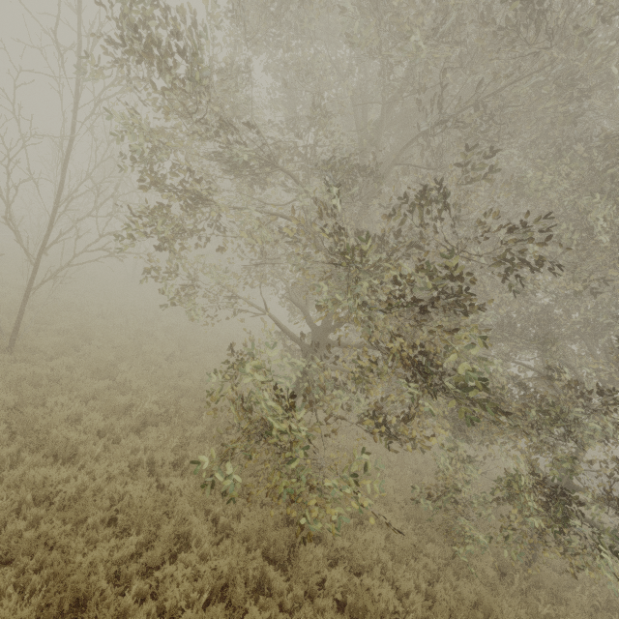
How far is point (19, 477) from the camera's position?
19.4ft

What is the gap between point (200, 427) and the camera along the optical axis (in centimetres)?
842

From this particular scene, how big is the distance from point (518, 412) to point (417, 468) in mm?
6258

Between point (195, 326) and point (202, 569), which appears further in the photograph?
point (195, 326)

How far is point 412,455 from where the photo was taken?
1149cm

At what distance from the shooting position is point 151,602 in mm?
4504

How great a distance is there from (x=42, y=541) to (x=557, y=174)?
37.5ft

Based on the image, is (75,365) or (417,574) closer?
(417,574)

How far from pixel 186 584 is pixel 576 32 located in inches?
407

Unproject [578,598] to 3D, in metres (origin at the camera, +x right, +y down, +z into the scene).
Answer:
(6.35, 6.81, 7.30)

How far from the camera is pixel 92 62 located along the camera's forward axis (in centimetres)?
568

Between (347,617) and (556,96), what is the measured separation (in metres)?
10.5

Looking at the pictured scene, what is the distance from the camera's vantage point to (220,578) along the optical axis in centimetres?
537

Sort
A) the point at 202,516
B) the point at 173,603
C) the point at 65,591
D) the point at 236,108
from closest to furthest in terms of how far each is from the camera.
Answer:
1. the point at 65,591
2. the point at 173,603
3. the point at 202,516
4. the point at 236,108

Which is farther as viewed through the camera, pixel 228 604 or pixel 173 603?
pixel 228 604

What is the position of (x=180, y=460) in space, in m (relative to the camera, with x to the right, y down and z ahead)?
(-3.19, 3.73, 7.64)

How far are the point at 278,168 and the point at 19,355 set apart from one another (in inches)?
353

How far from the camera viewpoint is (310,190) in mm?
7949

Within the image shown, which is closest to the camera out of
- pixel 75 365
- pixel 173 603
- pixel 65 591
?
pixel 65 591

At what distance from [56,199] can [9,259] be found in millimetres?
12970

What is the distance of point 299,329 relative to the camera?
27.5 metres

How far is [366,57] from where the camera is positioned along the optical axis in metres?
7.77

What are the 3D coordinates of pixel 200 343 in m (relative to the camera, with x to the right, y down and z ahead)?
(-5.51, 1.74, 15.68)
